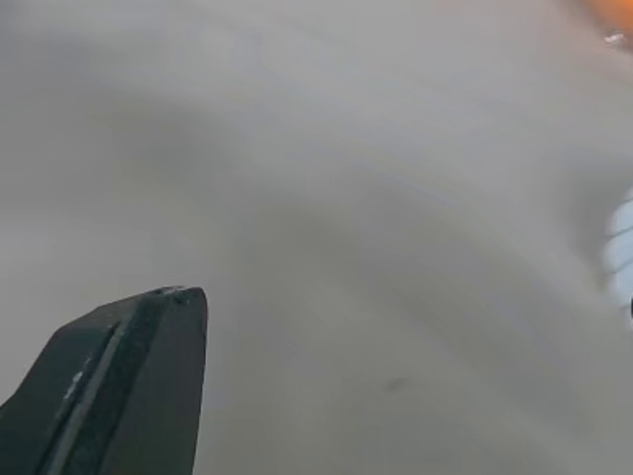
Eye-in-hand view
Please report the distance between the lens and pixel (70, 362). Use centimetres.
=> Roughly 7.0 centimetres
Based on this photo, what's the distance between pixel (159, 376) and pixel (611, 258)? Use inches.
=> Roughly 5.5 inches
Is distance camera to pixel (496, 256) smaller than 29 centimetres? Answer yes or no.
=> Yes
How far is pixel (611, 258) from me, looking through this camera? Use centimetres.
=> Roughly 17.2 centimetres
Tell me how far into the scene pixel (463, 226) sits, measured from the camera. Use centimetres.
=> Roughly 19.1 centimetres
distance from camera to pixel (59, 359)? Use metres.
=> Roughly 0.070 metres
